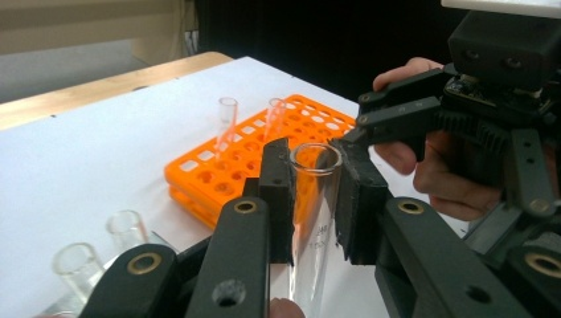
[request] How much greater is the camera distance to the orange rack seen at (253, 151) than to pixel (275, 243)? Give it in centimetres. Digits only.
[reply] 22.1
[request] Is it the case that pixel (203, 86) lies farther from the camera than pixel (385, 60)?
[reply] no
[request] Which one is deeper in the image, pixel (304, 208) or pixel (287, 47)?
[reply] pixel (287, 47)
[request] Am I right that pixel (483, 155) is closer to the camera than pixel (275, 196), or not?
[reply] no
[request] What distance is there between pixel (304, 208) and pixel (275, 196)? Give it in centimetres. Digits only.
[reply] 1.2
